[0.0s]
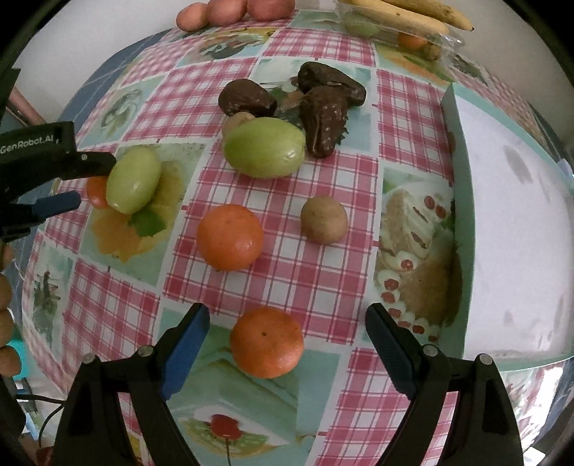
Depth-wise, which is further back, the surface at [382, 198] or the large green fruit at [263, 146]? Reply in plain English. Looks like the surface at [382, 198].
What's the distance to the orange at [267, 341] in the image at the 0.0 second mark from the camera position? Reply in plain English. I'd say 9.1 cm.
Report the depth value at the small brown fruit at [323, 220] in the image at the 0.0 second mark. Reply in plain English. It's 10.7 cm away.
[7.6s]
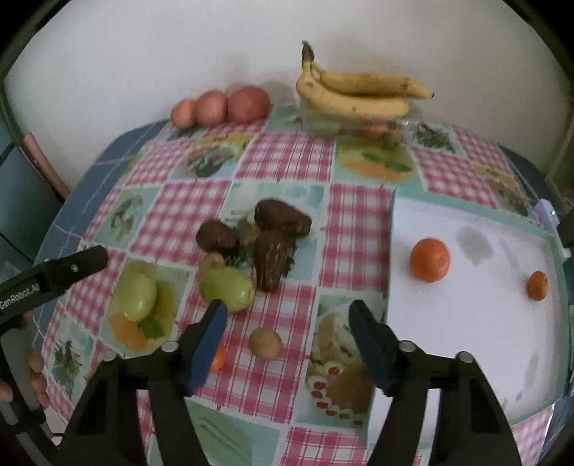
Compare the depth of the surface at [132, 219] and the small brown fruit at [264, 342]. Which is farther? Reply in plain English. The farther one is the surface at [132, 219].
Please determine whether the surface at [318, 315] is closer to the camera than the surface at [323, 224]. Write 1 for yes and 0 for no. 1
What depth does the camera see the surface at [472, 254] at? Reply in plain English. It's 17.4 cm away.
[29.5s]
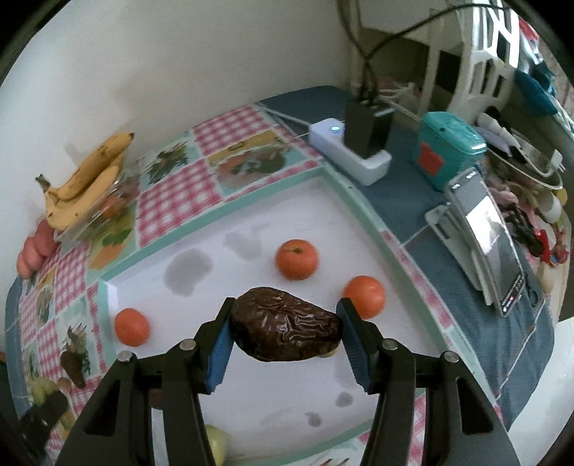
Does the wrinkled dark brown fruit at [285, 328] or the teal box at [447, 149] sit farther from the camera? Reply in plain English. The teal box is further.
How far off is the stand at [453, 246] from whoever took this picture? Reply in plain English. Close to 19.4 cm.
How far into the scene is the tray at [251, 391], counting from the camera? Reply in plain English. 15.6 cm.
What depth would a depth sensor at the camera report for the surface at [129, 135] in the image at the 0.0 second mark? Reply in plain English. It's roughly 16.6 cm from the lens.
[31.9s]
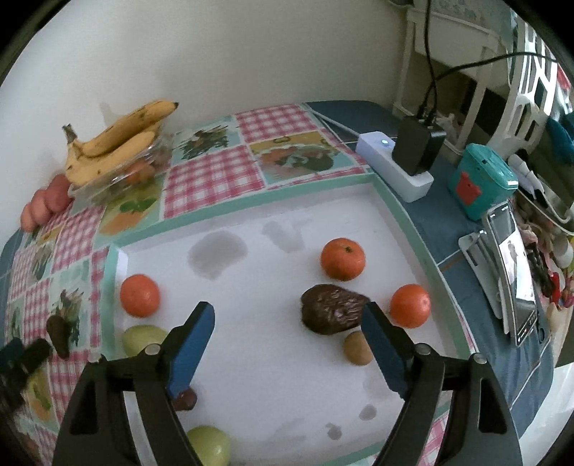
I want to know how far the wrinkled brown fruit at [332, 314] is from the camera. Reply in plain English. The wrinkled brown fruit at [332, 314] sits about 14.1 cm away.
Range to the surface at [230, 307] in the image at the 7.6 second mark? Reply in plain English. Somewhere near 16.7 cm.
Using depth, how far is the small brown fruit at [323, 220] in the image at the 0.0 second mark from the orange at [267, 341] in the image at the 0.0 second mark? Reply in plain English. Roughly 6.3 cm in a straight line.
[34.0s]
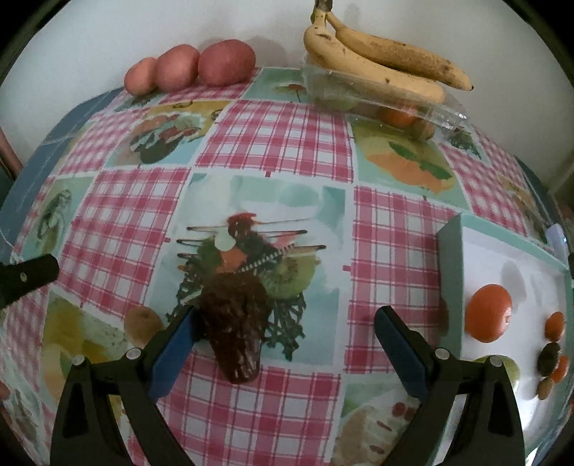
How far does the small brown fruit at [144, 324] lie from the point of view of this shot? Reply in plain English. Around 9.4 cm.
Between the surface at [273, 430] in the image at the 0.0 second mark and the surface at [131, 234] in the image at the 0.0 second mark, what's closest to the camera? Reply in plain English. The closer one is the surface at [273, 430] in the image at the 0.0 second mark.
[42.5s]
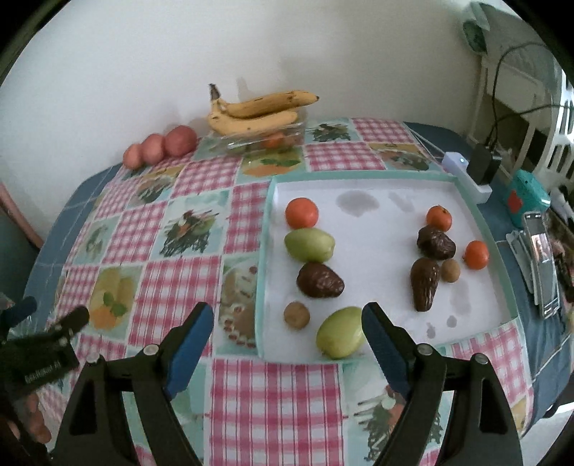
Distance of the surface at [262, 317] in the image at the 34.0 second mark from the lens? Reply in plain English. 9.5 cm, roughly.
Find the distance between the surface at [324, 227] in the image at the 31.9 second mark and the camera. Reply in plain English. It's about 21.0 cm away.
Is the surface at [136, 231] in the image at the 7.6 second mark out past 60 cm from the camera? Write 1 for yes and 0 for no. 0
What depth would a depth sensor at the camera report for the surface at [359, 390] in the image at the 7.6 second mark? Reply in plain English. I'd say 14.0 cm.
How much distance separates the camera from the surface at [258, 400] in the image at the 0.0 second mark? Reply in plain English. Roughly 10.7 cm from the viewpoint.
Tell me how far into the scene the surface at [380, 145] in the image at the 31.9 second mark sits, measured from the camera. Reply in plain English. Looks like 25.3 cm.
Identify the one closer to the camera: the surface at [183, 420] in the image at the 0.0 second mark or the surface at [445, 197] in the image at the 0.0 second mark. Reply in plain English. The nearer one is the surface at [183, 420] in the image at the 0.0 second mark.
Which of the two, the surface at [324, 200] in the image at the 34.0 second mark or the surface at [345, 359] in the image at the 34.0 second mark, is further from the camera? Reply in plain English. The surface at [324, 200] in the image at the 34.0 second mark is further.
